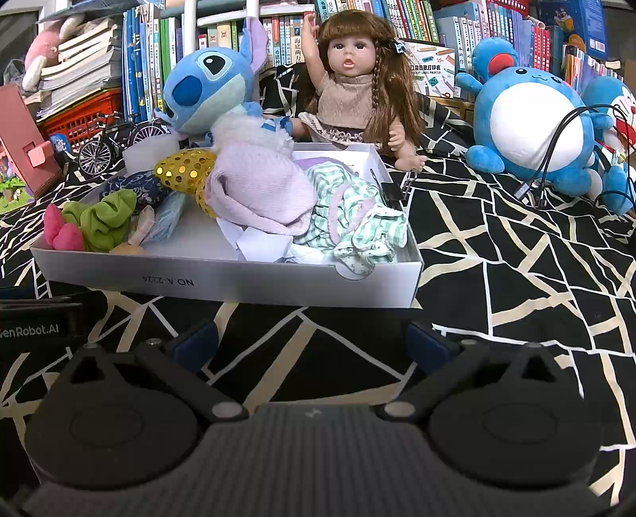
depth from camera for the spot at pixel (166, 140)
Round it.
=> That's 30 centimeters.
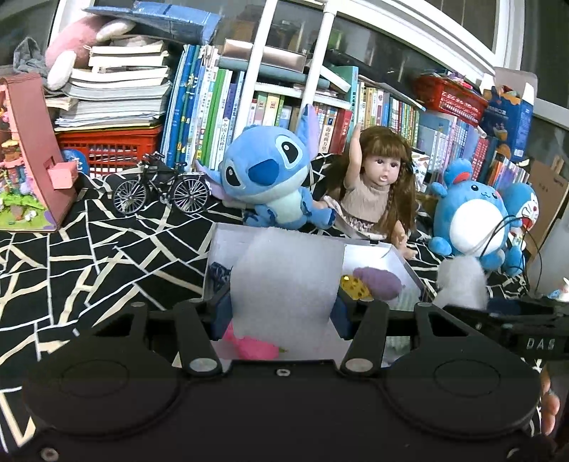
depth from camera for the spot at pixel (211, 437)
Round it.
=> That's 4 centimeters.
